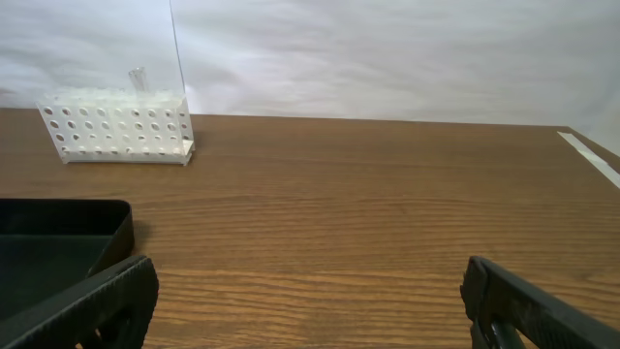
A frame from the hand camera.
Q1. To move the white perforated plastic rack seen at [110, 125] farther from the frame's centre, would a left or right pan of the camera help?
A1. right

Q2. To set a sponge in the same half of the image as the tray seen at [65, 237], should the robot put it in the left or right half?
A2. left

